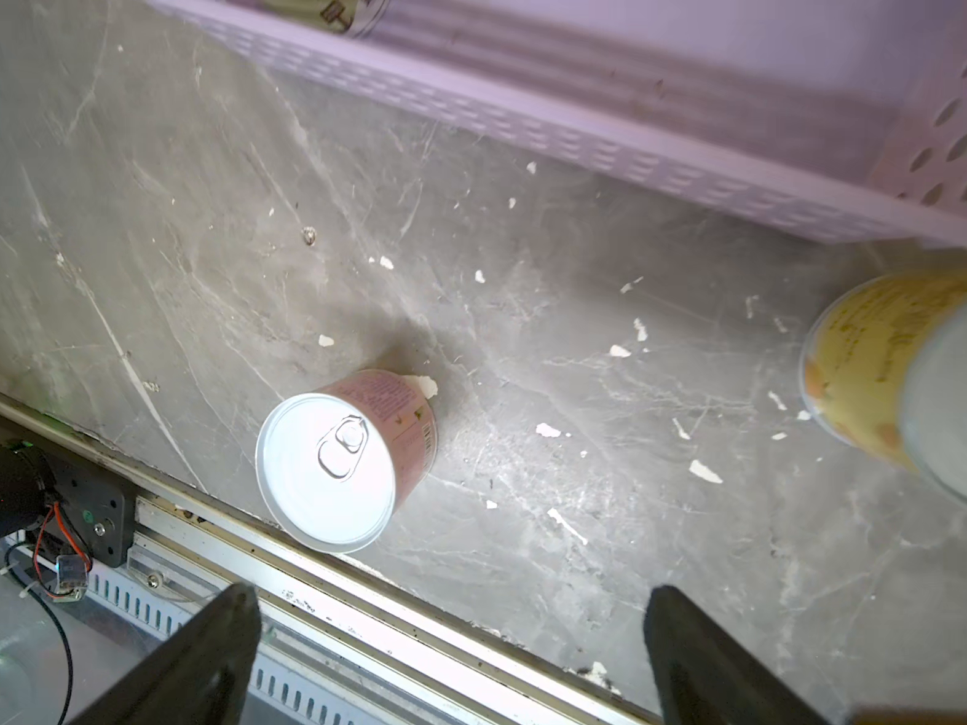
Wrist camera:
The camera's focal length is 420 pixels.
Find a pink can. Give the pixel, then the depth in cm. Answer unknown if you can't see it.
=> (332, 466), 20 cm
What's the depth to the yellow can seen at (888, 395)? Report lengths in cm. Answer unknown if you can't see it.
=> 14
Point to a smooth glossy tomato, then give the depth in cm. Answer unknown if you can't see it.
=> unknown
